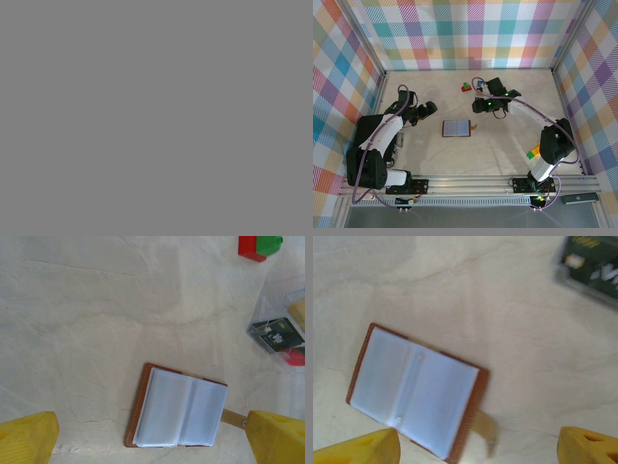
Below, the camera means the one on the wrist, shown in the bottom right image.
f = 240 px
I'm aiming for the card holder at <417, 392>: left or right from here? left
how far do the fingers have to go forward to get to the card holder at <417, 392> about 5.5 inches
